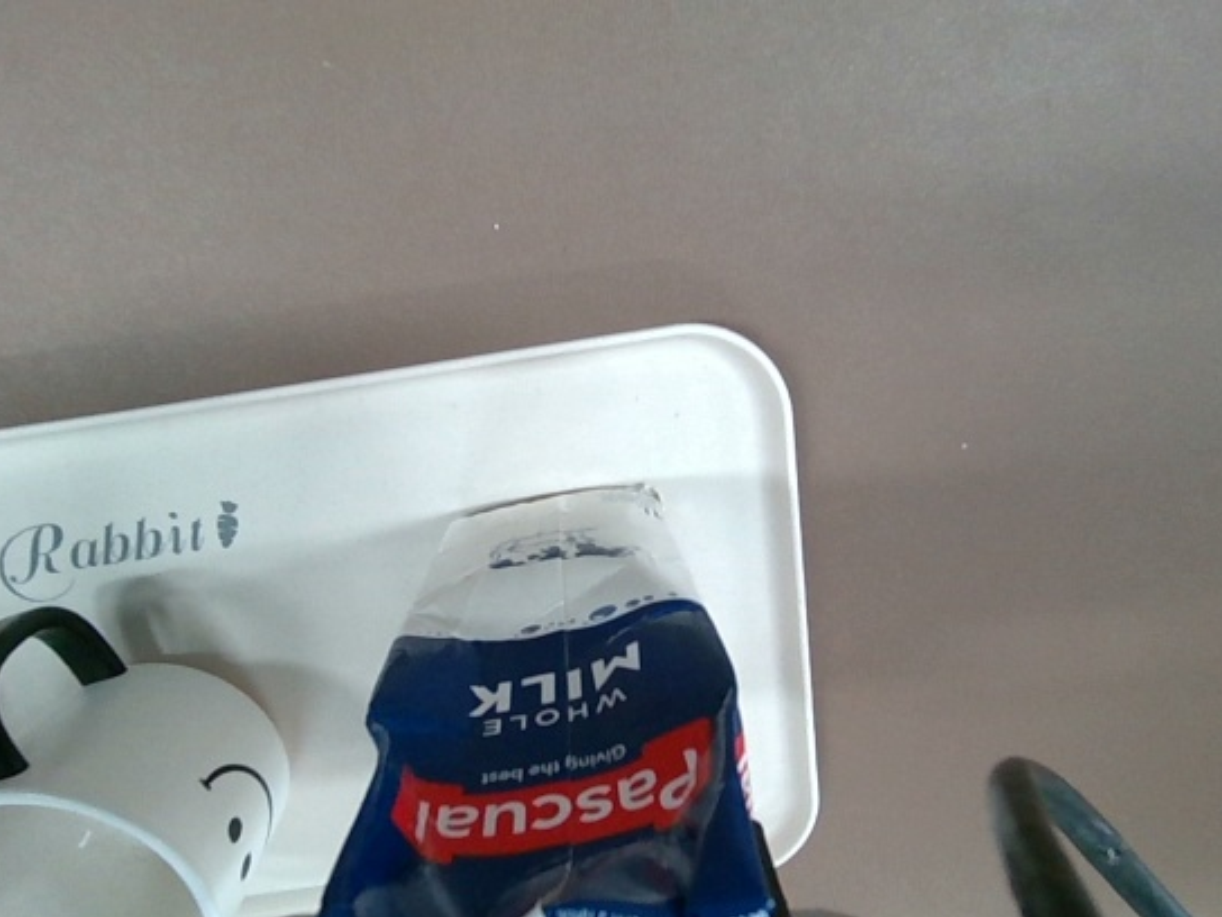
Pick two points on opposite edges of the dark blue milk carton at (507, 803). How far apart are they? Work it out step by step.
Physical span ~ 6.0 cm
Opposite edges: (353, 830), (745, 762)
Span in pixels = sqrt((745 - 353)**2 + (830 - 762)**2) = 398 px
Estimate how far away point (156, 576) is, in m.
0.299
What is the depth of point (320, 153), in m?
0.258
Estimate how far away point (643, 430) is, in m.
0.289
